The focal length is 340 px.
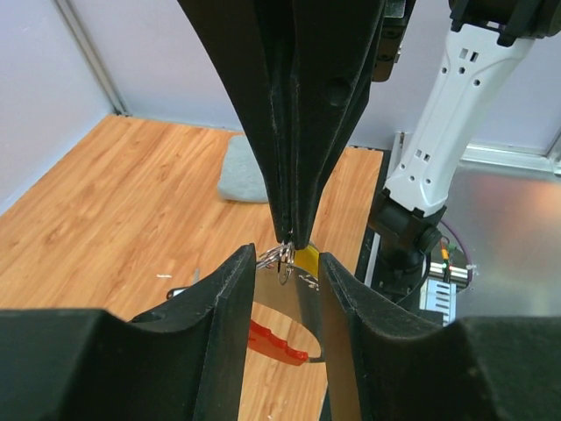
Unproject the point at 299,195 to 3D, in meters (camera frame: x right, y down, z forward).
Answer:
(0.005, -0.007, 0.133)

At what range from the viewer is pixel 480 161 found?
660mm

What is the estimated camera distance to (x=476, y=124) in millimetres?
348

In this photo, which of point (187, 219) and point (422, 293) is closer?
point (422, 293)

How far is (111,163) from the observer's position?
757mm

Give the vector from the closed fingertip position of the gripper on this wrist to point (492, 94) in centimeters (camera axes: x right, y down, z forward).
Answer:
(19.8, -13.2, 17.4)

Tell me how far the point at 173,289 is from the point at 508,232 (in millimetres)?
548

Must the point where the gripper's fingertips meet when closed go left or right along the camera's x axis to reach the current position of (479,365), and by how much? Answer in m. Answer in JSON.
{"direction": "right", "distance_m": 0.019}

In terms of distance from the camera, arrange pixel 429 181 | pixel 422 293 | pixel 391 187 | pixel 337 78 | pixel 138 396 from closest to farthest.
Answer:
pixel 138 396
pixel 337 78
pixel 429 181
pixel 391 187
pixel 422 293

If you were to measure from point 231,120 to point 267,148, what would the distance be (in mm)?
763

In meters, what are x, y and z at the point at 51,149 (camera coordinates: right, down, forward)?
(-0.538, -0.147, 0.776)

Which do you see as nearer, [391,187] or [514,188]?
[391,187]

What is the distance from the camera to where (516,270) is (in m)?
0.51

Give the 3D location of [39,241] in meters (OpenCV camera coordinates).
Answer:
(-0.461, 0.052, 0.632)

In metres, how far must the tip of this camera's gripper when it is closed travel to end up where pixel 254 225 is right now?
0.46

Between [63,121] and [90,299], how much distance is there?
47.8 cm

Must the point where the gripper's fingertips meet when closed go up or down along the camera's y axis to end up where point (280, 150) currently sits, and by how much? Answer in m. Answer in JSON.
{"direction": "up", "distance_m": 0.041}

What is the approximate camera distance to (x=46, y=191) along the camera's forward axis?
71.9 centimetres

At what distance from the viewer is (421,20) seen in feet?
1.84

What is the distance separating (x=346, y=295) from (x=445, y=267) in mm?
485

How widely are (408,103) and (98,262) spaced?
65.0 cm

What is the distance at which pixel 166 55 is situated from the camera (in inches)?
29.86

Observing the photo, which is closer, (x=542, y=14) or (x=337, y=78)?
(x=337, y=78)

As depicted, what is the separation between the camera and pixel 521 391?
30mm

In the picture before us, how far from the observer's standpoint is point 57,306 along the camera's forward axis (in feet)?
1.77

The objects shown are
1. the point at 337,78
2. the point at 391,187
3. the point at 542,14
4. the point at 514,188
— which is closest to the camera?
the point at 337,78

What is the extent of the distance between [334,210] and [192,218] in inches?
10.24
